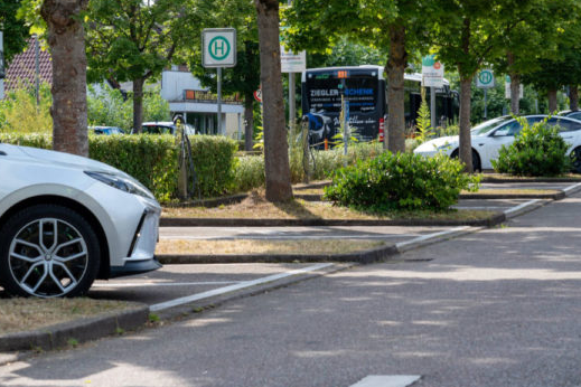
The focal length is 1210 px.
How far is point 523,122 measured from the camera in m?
30.2

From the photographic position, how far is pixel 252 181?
2435 centimetres

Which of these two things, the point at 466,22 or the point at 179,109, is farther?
the point at 179,109

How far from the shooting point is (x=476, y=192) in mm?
24458

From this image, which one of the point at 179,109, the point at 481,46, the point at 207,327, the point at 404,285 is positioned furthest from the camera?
the point at 179,109

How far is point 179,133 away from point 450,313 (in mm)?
13034

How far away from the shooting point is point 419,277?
1137cm

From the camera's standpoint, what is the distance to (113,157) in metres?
20.9

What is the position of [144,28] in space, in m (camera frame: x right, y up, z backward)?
(-5.59, 6.34, -46.22)

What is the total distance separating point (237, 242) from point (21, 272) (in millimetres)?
5331

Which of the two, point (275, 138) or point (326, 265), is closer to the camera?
point (326, 265)

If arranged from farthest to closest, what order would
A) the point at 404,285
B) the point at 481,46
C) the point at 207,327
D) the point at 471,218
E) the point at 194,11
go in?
the point at 194,11, the point at 481,46, the point at 471,218, the point at 404,285, the point at 207,327

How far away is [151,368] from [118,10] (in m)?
39.3

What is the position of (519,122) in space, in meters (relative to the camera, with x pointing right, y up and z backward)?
(5.84, 1.81, -31.09)

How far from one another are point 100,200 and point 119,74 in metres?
37.0

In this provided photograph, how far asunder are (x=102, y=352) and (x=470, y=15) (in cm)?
1921

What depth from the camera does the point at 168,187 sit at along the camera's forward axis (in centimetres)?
2142

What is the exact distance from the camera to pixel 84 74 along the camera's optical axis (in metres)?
13.2

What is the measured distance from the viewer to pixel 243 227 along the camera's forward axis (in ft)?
59.2

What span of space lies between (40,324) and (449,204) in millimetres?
11984

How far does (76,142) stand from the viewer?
1324 cm

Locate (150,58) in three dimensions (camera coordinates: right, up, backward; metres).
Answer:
(-5.19, 5.01, -44.68)
